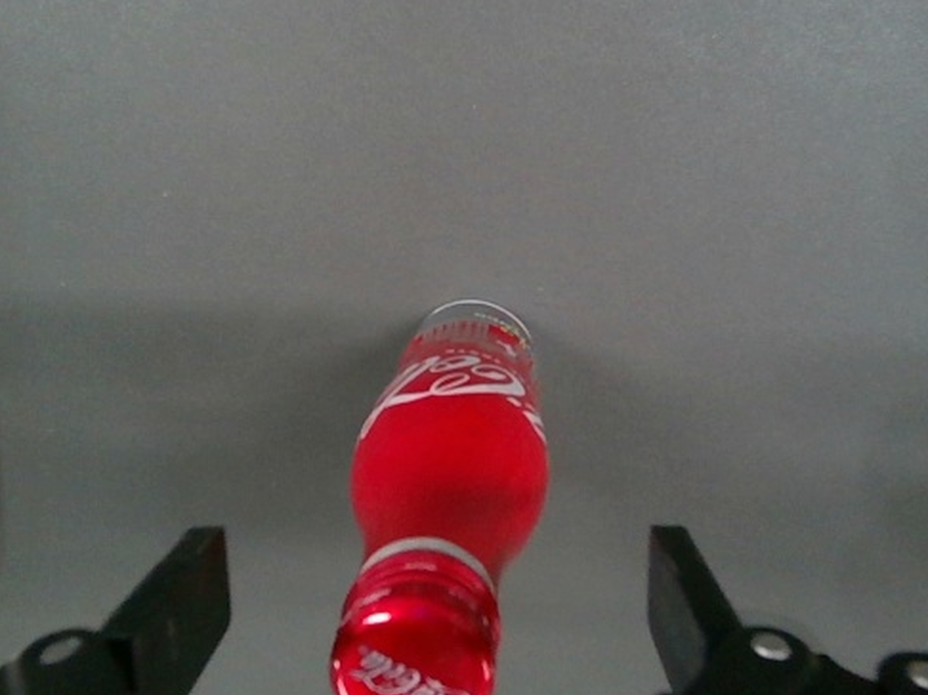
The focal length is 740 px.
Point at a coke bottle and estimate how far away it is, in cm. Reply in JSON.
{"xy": [442, 568], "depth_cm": 12.9}
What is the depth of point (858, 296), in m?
0.293
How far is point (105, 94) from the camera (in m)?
0.285
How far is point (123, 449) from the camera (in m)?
0.310
